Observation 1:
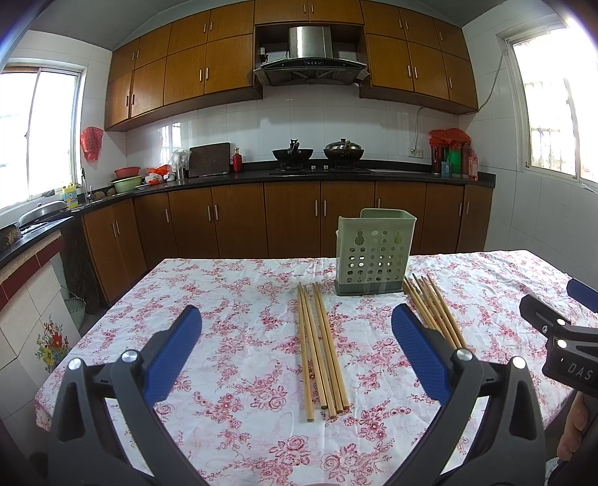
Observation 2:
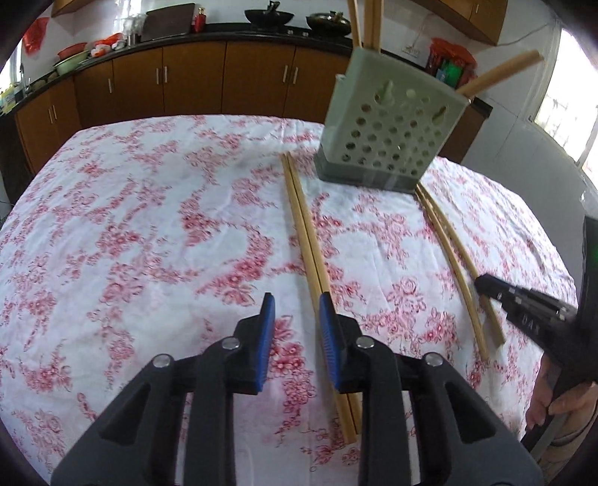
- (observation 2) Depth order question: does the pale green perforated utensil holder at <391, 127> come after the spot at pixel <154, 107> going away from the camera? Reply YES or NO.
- NO.
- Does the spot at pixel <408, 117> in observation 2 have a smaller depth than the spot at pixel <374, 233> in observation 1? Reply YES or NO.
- YES.
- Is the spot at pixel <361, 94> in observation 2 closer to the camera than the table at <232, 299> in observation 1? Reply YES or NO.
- YES.
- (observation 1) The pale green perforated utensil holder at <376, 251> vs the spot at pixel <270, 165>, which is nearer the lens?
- The pale green perforated utensil holder at <376, 251>.
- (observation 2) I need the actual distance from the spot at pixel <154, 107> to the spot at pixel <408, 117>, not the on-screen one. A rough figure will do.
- Approximately 5 ft.
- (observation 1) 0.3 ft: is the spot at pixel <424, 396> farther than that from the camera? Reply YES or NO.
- YES.
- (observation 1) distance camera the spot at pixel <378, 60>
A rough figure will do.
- Approximately 4 ft.
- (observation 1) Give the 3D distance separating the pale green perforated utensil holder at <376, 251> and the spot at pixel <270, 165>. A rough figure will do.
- Approximately 6 ft.
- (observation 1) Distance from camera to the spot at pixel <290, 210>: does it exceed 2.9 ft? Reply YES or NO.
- YES.
